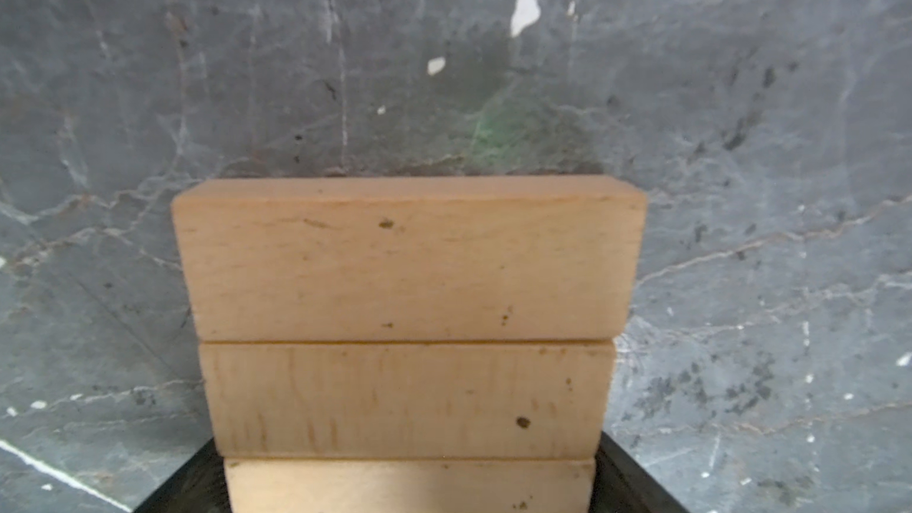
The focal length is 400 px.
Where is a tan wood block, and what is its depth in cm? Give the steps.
Pixel: (483, 401)
Opposite edges: (208, 402), (606, 400)
Size in pixels = √((606 − 208)² + (402 − 400)²) = 398 px
True size ≈ 7.4 cm
Distance from the camera = focal length × true size / size in pixels = 400 × 7.4 / 398 = 7.4 cm
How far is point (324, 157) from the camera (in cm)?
7.4
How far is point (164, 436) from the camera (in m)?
0.096
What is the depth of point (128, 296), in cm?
8.4
